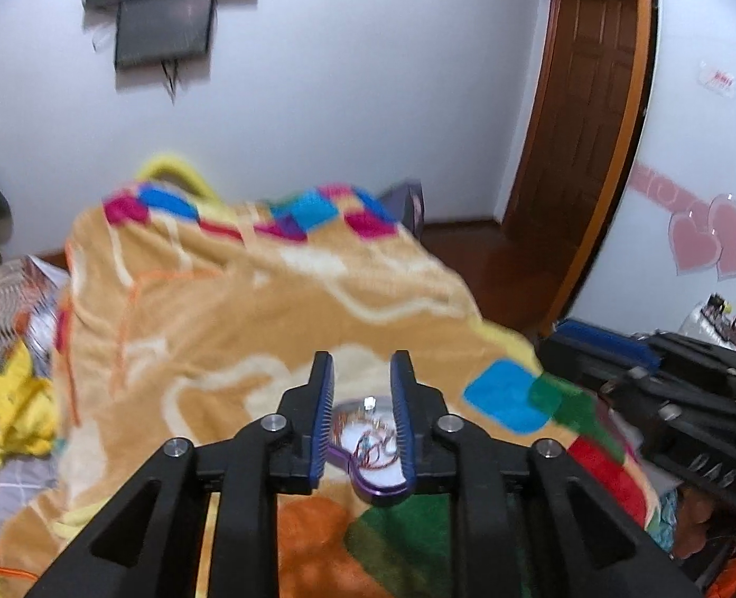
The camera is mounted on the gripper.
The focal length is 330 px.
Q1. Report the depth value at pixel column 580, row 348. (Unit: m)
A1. Approx. 0.126m

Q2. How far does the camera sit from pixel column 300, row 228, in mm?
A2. Approx. 748mm

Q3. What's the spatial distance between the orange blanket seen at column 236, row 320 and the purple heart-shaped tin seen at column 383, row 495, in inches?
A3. Approx. 9.6in

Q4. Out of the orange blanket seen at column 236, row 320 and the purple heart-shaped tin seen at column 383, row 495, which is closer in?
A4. The purple heart-shaped tin

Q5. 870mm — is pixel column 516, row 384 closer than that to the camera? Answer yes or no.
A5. Yes

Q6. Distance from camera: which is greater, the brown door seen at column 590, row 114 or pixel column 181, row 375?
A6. The brown door seen at column 590, row 114

